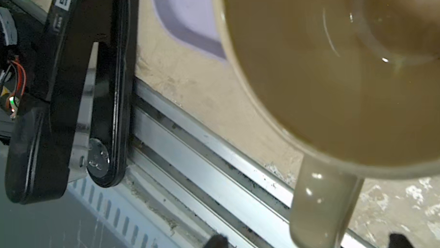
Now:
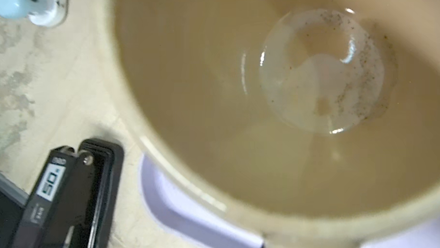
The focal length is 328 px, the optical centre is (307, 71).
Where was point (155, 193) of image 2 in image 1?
[169, 10]
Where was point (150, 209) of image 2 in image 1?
[165, 26]
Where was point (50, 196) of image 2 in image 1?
[66, 7]
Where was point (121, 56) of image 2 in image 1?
moved
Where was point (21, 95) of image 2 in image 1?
out of view
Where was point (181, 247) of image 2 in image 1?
[199, 66]
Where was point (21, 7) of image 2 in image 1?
out of view
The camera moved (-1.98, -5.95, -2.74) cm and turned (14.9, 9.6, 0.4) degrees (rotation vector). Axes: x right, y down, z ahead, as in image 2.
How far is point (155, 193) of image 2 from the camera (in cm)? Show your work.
Same point in image 1: (169, 10)
Lens distortion: small, but non-square pixels can throw off triangulation
Depth ≈ 22.3 cm
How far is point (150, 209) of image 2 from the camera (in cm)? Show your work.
Same point in image 1: (165, 26)
Lens distortion: small, but non-square pixels can throw off triangulation
Depth ≈ 21.5 cm
